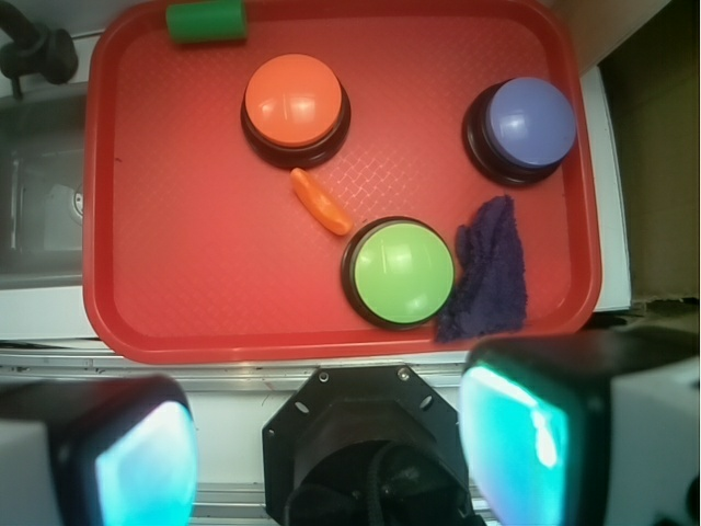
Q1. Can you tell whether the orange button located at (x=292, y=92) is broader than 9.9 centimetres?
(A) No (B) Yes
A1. A

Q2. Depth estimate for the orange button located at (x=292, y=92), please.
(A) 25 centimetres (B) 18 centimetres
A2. A

